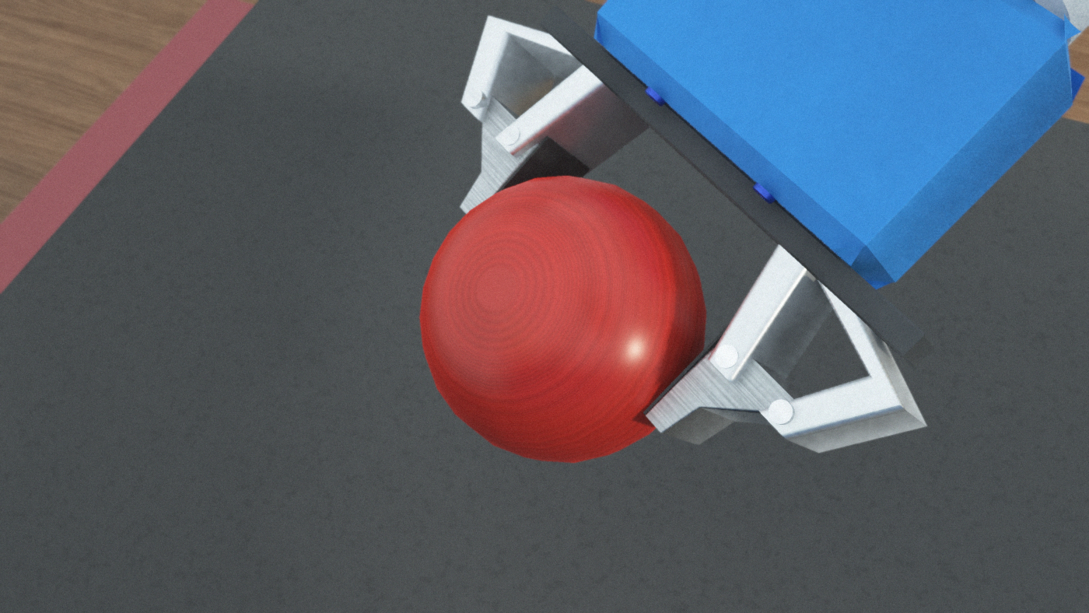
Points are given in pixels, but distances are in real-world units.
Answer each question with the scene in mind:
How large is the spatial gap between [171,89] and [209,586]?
810 millimetres

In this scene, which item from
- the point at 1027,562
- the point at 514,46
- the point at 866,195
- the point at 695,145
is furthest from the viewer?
the point at 1027,562

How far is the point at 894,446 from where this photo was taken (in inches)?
12.97

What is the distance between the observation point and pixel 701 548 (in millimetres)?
309

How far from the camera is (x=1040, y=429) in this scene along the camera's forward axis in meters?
0.333

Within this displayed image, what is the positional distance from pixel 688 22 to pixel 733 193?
37 millimetres

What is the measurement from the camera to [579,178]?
0.226 meters

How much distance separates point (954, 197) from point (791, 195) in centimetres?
3.2

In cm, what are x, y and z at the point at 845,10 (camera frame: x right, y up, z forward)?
(5.8, 5.7, 20.8)

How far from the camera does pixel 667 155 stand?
0.404m

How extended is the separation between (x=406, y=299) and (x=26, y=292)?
0.426ft

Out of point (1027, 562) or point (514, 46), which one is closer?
point (514, 46)

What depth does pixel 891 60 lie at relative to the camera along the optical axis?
0.202 m

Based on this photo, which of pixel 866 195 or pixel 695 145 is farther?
pixel 695 145

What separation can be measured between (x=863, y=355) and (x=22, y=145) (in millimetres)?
1559

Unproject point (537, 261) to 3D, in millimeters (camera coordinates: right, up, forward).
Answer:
(-1, 9, 208)

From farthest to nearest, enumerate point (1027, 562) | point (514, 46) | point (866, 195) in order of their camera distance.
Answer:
point (1027, 562), point (514, 46), point (866, 195)

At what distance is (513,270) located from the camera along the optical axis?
0.684 ft

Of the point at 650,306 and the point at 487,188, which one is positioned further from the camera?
the point at 487,188

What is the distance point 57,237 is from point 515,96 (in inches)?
8.20

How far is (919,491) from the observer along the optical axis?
0.320m

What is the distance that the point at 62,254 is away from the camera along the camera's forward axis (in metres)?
0.376

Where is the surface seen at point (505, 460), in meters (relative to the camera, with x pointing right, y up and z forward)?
(-0.012, -0.047, 0.327)
